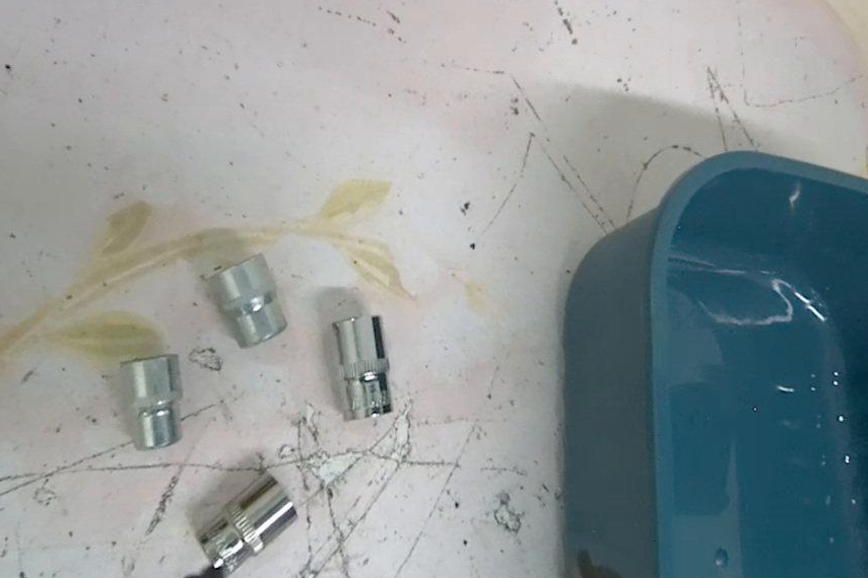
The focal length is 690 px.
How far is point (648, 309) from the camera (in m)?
0.192
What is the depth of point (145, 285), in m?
0.208
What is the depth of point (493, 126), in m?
0.269
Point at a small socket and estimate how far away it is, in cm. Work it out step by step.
Location: (240, 286)
Opposite edges: (232, 265), (267, 339)
Size in the image = sqrt((267 - 232)^2 + (339 - 265)^2) = 82 px
Actual size ≈ 2.3 cm
Distance = focal length * actual size / size in the image = 690 * 2.3 / 82 = 19.4 cm
